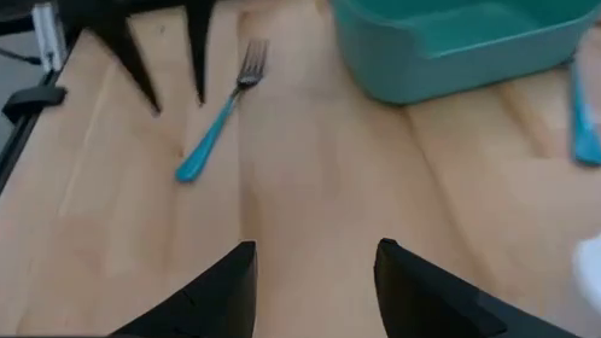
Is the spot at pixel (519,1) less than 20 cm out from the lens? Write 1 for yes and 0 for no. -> 0
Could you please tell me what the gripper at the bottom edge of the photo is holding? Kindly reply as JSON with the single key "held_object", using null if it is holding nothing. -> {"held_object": null}
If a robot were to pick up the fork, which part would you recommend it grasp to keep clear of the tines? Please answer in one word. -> Handle
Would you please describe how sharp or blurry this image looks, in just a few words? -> Rather soft and slightly blurry
